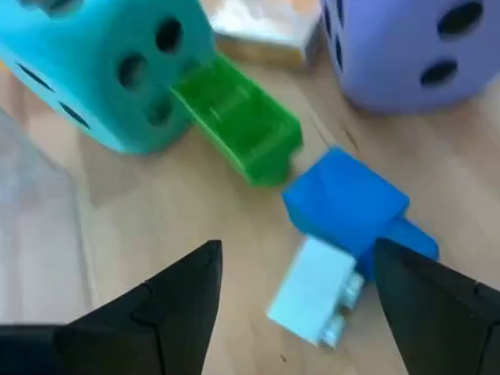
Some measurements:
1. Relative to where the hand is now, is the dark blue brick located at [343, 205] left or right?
Right, no doubt.
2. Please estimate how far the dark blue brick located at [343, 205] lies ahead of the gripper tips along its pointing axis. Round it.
The dark blue brick located at [343, 205] is 0.02 metres ahead.
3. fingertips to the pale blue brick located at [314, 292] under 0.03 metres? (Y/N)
Y
